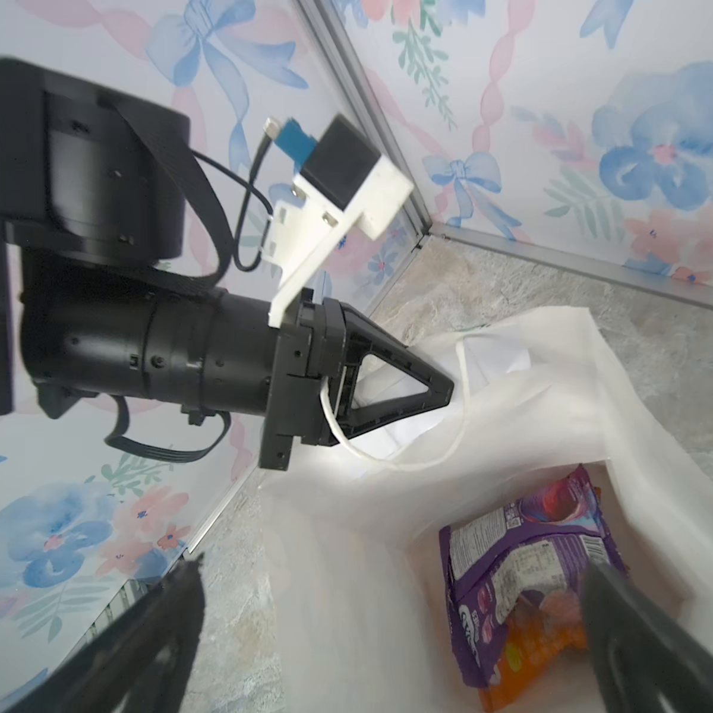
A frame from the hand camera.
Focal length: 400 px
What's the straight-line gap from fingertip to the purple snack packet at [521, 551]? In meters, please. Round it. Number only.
0.26
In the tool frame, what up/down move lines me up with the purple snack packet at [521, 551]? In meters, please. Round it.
down: 0.18
